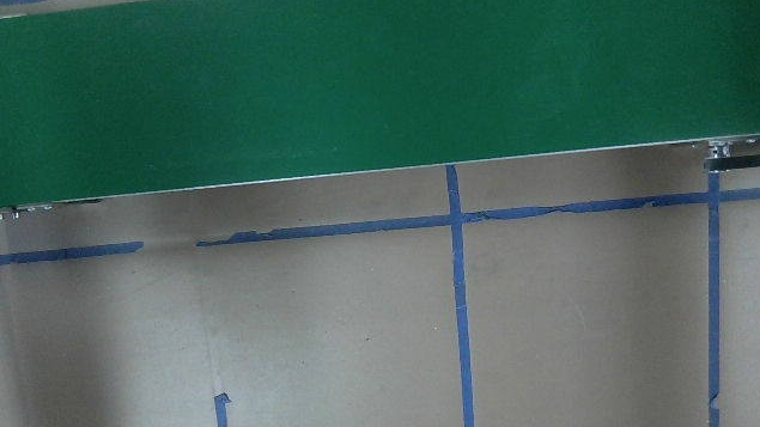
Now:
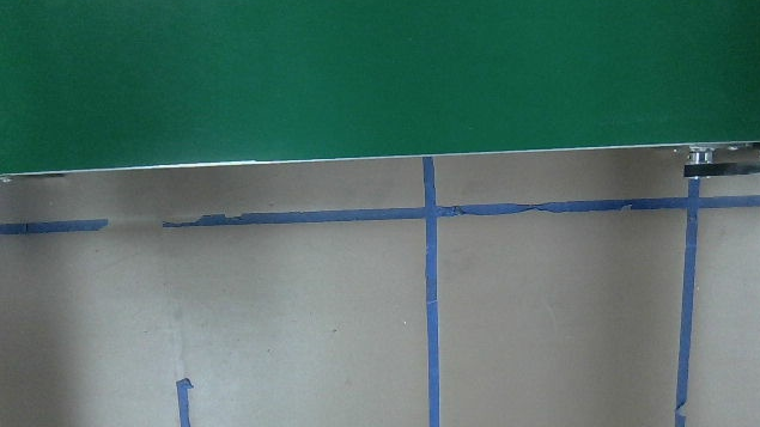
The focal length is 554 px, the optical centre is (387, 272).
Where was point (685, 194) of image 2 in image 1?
[705, 188]
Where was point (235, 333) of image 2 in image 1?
[269, 346]
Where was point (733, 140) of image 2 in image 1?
[749, 133]
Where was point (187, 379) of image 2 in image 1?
[224, 394]
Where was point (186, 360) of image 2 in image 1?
[223, 375]
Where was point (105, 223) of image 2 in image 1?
[141, 245]
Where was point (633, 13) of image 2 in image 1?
[646, 16]
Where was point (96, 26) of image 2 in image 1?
[130, 57]
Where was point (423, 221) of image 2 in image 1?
[448, 228]
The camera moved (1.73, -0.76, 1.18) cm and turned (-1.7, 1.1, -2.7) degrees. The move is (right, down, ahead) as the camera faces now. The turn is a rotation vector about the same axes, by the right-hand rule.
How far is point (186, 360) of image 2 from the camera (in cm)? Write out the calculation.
Same point in image 1: (223, 375)
Lens distortion: small
With the camera's turn undone = (223, 375) rotated by (1.7, -1.1, 2.7) degrees = (208, 351)
Disparity in x = 208 − 186 = 22 px
Pixels from centre = 208 − 387 = -179 px
Depth = (focal length × move right − pixels from centre × move ahead) ÷ disparity = (554 × 1.73 − (-179) × 1.18) ÷ 22 = (958.42 − (-211.22)) ÷ 22 = 1169.64 ÷ 22 = 53.2 cm
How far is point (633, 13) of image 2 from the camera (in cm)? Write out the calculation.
Same point in image 1: (646, 16)
Lens distortion: small
With the camera's turn undone = (646, 16) rotated by (1.7, -1.1, 2.7) degrees = (649, 11)
Disparity in x = 649 − 633 = 16 px
Pixels from centre = 649 − 387 = 262 px
Depth = (focal length × move right − pixels from centre × move ahead) ÷ disparity = (554 × 1.73 − 262 × 1.18) ÷ 16 = (958.42 − 309.16) ÷ 16 = 649.26 ÷ 16 = 40.6 cm
